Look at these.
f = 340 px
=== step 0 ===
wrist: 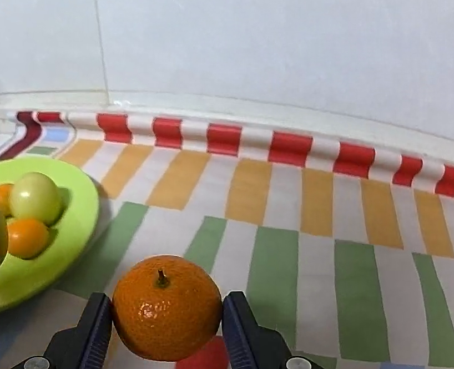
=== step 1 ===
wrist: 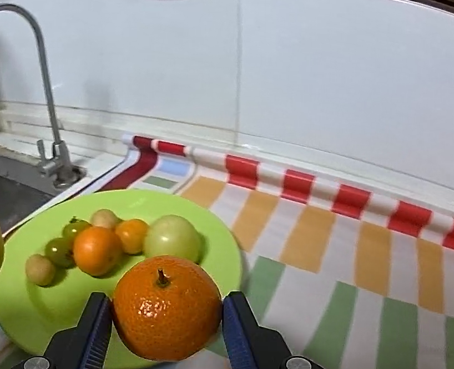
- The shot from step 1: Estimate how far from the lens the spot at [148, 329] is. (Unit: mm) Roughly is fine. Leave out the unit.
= 99
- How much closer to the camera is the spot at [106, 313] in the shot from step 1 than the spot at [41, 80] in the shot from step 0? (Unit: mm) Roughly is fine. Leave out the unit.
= 304
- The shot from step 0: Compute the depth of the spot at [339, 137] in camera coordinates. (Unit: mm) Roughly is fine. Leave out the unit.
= 363
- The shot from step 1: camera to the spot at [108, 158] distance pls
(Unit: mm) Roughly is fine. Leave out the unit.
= 485
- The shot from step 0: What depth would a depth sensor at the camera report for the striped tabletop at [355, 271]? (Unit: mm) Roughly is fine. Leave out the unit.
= 259
